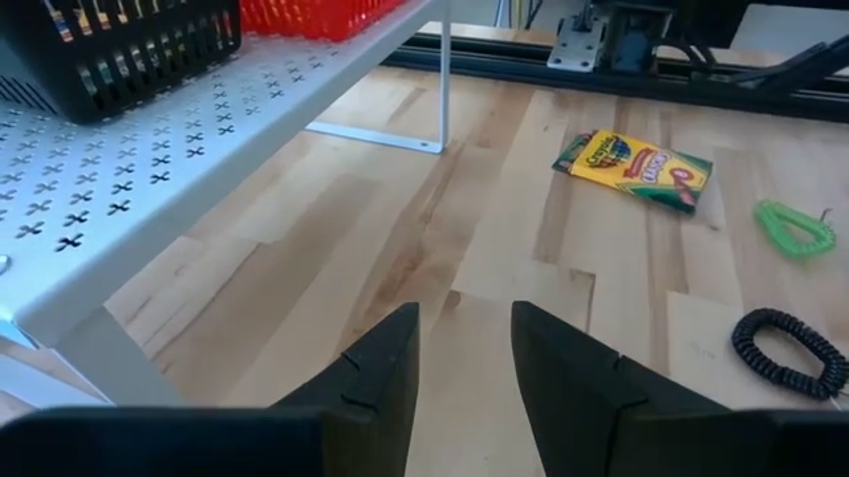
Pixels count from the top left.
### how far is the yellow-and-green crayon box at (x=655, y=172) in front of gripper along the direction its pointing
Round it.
10 inches

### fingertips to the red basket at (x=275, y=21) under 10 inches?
yes

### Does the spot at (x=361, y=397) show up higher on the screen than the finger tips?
no

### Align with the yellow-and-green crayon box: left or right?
right

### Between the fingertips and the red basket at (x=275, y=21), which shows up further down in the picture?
the fingertips

